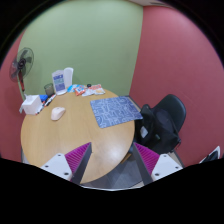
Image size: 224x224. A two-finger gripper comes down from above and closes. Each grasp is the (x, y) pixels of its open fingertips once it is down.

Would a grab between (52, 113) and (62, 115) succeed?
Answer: Yes

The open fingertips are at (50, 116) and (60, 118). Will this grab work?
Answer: Yes

